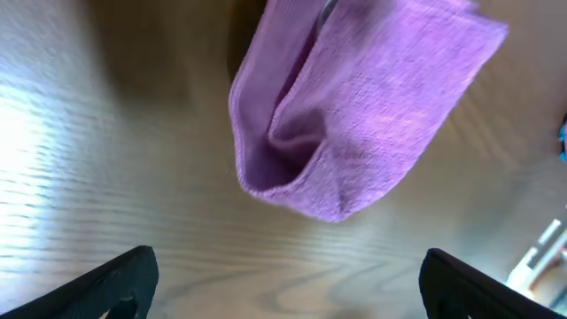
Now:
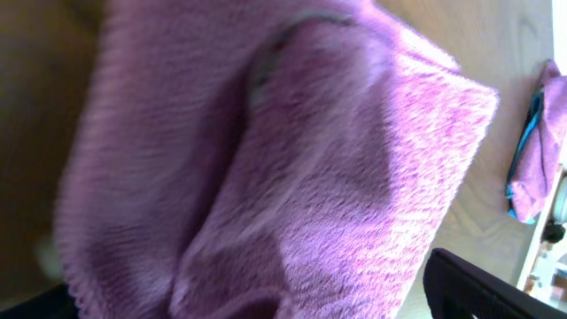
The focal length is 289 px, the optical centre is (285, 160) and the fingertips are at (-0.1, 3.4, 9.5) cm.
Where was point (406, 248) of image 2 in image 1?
[411, 137]
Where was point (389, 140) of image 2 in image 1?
[406, 57]
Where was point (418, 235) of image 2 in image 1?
[421, 128]
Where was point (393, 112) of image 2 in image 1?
[411, 38]
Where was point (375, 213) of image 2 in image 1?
[389, 107]
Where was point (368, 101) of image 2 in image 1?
[392, 29]
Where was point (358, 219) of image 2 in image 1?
[377, 109]
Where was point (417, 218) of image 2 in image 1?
[420, 116]
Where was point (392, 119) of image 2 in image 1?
[410, 43]
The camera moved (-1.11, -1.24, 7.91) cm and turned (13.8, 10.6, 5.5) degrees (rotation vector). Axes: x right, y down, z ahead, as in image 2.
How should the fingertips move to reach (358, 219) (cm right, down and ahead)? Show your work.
Same point in image 1: (377, 109)
Lens distortion: small
With the camera's turn undone = (377, 109) rotated by (-13.8, -10.6, -5.5) degrees = (318, 174)
Parallax in y = 174 - 219 = -45 px
Pixels from centre = 174 - 160 = 14 px
Depth = (focal length * move down - pixels from centre * move ahead) / parallax = (289 * (-1.24) - 14 * 7.91) / (-45) = (-358.36 - 110.74) / (-45) = -469.1 / (-45) = 10.4 cm
Right of the camera = (x - centre x) * depth / focal length = (358 - 285) * 10.4 / 289 = 2.6 cm
Down from the camera = (y - centre y) * depth / focal length = (219 - 160) * 10.4 / 289 = 2.1 cm
From the fingertips = (right, down, depth) - fingertips = (2.6, 2.1, 10.4) - (-0.1, 3.4, 9.5) = (2.7, -1.3, 0.9) cm
Between the fingers? maybe
